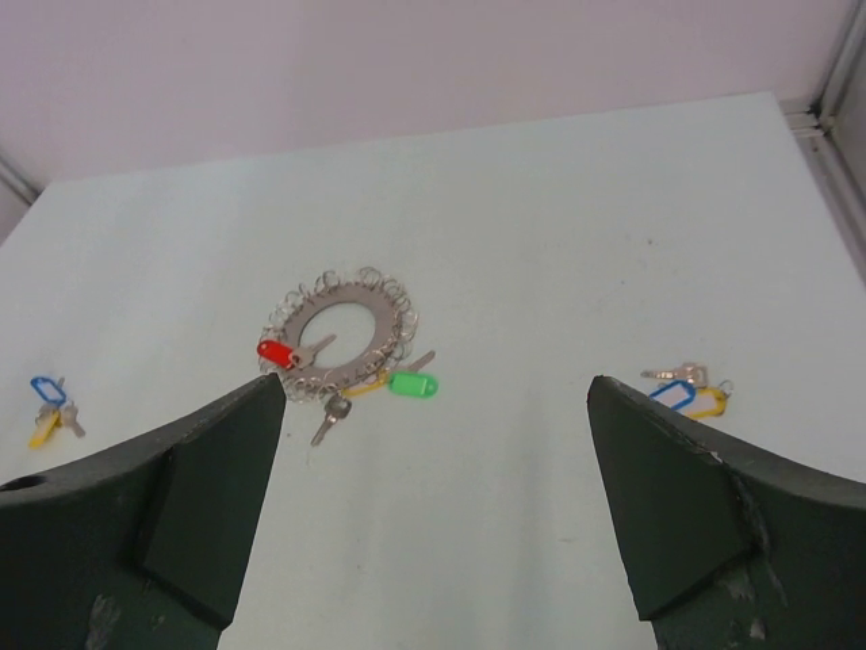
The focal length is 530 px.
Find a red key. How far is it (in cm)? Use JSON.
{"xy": [272, 351], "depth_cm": 54.7}
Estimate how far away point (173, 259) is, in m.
0.69
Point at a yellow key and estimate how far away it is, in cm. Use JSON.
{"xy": [46, 423], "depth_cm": 56.3}
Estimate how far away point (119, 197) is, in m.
0.80
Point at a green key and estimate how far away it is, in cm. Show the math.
Pixel: (413, 385)
Edges: (388, 381), (437, 387)
Span in the image = √((437 - 388)² + (387 - 381)²) = 49 px
Real span ≈ 4.7 cm
Distance = focal length · real span / span in the image = 530 · 4.7 / 49 = 50.8 cm
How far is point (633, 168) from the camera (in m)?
0.62
